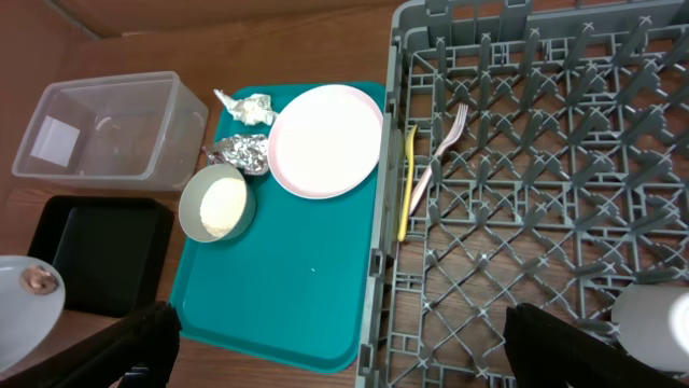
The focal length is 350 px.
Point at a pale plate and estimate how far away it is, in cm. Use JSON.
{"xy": [324, 140], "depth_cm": 53.9}
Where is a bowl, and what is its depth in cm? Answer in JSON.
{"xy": [219, 171], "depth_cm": 54.2}
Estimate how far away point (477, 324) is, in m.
0.399
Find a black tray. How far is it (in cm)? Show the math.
Position in the image: (101, 236)
Endpoints: (87, 310), (107, 197)
Apparent span = √((107 − 87)² + (310 − 197)²) = 115 px
Real span ≈ 19.5 cm
Distance from the camera = focal length × real span / apparent span = 350 × 19.5 / 115 = 59.3 cm
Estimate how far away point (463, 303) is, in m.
0.411
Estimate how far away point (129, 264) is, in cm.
58.4
